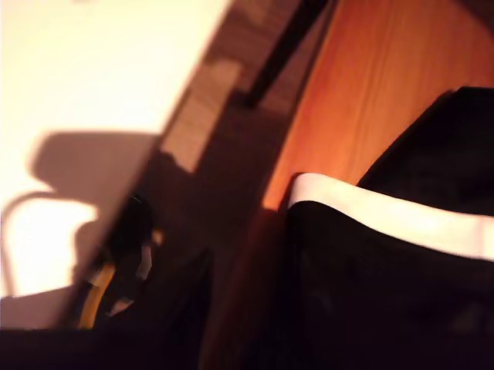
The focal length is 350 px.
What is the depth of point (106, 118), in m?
0.199
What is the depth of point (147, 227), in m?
0.202
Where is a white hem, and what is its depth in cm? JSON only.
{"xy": [386, 212], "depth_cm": 23.0}
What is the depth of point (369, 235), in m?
0.221
